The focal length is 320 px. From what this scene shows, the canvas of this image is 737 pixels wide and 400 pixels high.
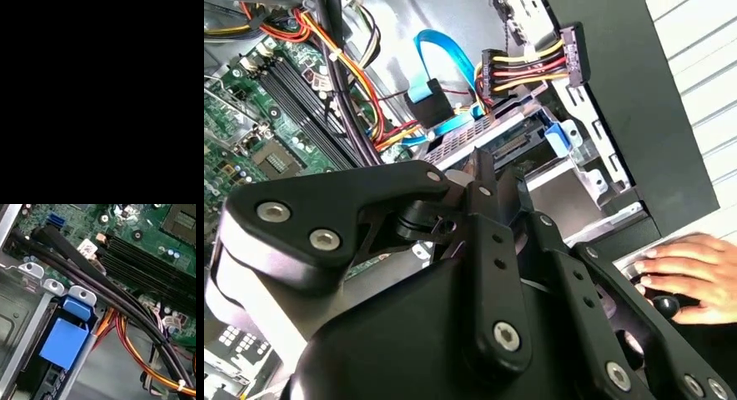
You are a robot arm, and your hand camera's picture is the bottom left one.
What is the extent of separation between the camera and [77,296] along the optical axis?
19.1cm

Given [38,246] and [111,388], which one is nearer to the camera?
[38,246]

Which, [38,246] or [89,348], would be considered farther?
[38,246]

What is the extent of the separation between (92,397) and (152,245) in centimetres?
17.7

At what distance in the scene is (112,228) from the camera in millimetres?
341

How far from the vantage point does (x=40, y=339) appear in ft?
0.628

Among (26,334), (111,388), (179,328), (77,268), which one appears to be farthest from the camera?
(111,388)

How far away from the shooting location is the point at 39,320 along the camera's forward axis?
19.4cm

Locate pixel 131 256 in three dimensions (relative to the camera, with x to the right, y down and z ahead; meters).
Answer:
(0.033, -0.047, 0.340)

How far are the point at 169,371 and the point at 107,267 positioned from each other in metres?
0.118

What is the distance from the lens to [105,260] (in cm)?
33.5

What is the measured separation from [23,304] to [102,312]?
0.309 ft

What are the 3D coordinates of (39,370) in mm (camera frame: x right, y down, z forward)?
(-36, 42, 192)

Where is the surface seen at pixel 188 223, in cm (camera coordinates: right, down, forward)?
(9.2, -8.2, 35.7)

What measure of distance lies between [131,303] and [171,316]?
2.87 inches

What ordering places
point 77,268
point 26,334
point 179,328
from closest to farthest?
1. point 26,334
2. point 77,268
3. point 179,328

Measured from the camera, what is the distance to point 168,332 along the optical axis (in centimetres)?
35.3

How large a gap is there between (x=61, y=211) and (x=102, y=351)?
0.156 metres

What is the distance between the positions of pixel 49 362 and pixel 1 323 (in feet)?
0.517

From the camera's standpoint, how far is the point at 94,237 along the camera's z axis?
33.7cm

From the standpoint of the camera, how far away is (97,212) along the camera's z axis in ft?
1.107

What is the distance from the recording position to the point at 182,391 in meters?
0.267
